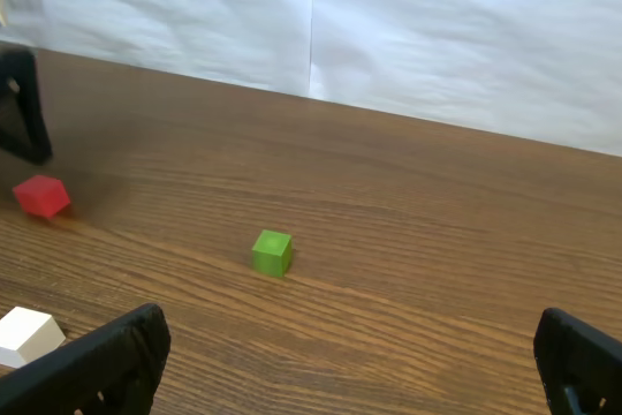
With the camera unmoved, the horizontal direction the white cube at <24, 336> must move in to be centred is right.
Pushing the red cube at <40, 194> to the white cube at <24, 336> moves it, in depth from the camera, closer
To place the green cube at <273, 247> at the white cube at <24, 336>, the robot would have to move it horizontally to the left in the image.
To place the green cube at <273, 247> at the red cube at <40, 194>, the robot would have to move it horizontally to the left in the image.
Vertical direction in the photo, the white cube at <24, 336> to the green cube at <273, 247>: up.
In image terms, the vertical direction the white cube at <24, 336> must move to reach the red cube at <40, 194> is up.
